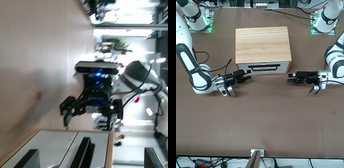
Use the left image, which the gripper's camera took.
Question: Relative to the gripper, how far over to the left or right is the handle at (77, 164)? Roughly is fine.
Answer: Left by 3 cm.

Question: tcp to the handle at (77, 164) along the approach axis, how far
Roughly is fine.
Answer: About 11 cm.

